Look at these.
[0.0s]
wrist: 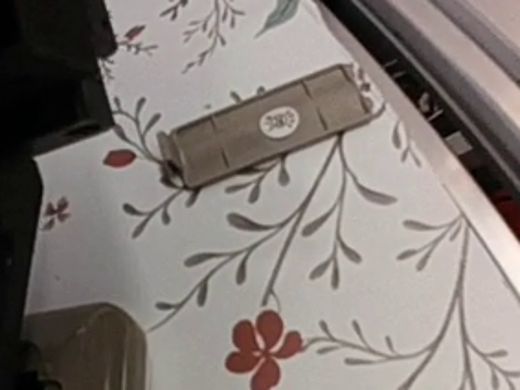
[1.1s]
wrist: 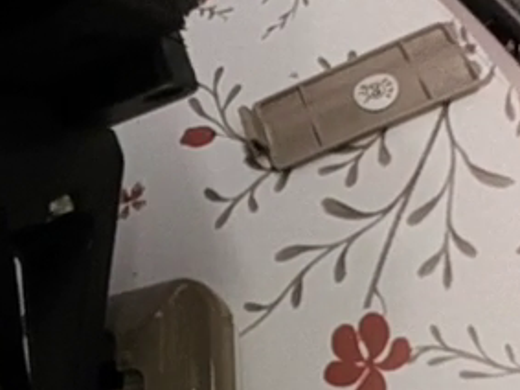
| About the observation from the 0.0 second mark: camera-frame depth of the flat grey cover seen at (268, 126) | 0.177 m |
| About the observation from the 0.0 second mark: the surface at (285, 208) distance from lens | 0.162 m |
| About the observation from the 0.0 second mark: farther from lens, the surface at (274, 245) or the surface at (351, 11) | The surface at (351, 11) |
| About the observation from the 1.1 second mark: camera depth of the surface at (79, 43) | 0.083 m |
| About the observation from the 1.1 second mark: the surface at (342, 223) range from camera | 0.141 m |
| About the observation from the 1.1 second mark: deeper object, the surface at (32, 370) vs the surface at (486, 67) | The surface at (486, 67) |
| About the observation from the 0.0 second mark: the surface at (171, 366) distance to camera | 0.145 m |
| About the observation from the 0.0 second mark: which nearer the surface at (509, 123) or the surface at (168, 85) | The surface at (509, 123) |
